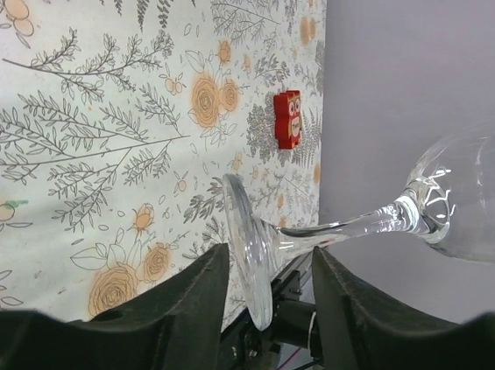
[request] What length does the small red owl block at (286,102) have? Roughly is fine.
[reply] 7 centimeters or so.
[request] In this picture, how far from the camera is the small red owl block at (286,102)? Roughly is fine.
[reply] Roughly 42 centimeters.
